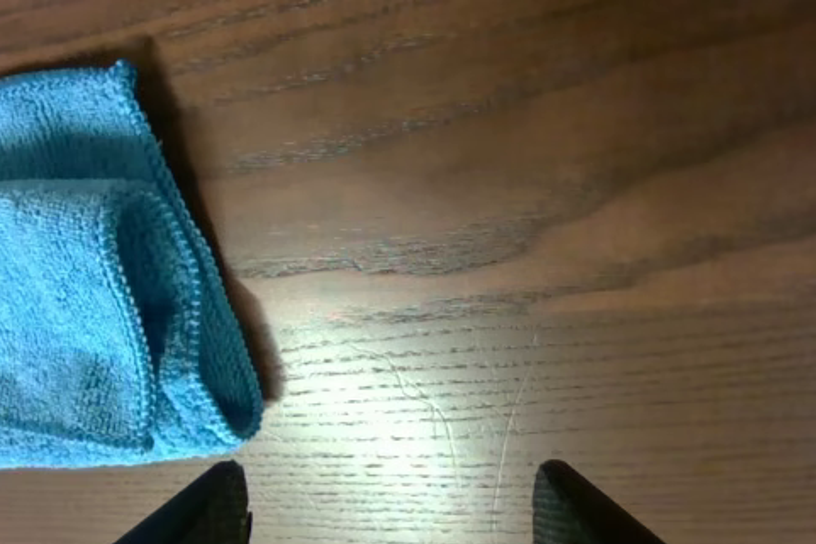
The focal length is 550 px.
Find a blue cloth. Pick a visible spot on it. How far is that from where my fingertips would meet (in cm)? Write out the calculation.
Where the fingertips would meet: pixel (382, 504), depth ≈ 9.5 cm
Blue cloth: pixel (46, 353), depth ≈ 16.7 cm
Forward = object depth − fingertip depth = 16.7 − 9.5 = 7.2 cm
Right of the fingertips ≈ -10.3 cm
Down from the fingertips ≈ -1.9 cm
Total distance = √(forward² + right² + down²) = √(7.2² + (-10.3)² + (-1.9)²) = 12.7 cm
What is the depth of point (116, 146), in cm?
14.7
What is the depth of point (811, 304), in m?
0.135
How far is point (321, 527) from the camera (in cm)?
19.5
